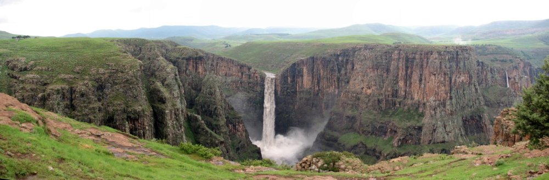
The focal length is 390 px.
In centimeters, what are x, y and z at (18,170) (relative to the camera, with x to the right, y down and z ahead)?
(-1158, 364, 1769)

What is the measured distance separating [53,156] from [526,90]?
3000 centimetres

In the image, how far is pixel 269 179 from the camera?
99.8ft

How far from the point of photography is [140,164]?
27375mm

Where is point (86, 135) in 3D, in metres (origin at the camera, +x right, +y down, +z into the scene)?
(-15.89, 3.87, 33.06)

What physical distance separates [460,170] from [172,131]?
4607 centimetres

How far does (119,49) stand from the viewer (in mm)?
77062

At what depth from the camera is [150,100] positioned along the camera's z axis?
66.1m

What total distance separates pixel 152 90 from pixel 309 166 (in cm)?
3748

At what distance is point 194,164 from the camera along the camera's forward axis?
106 ft

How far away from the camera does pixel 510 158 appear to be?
27547 millimetres

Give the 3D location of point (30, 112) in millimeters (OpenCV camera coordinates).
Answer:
(-17253, 1611, 27656)

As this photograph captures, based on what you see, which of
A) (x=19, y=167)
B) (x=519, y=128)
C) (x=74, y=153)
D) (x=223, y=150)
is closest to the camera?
(x=19, y=167)

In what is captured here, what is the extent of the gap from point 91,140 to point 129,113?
26651 mm

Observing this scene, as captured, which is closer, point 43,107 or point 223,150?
point 43,107

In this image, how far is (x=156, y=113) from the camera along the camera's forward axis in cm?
6419

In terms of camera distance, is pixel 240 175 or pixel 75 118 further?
pixel 75 118

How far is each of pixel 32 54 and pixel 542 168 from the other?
73390 millimetres

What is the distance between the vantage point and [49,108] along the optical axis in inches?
1964

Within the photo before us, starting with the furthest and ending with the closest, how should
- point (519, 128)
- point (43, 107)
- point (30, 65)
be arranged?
point (30, 65) → point (43, 107) → point (519, 128)

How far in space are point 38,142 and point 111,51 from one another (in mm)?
55784

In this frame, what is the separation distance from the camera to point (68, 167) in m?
20.3
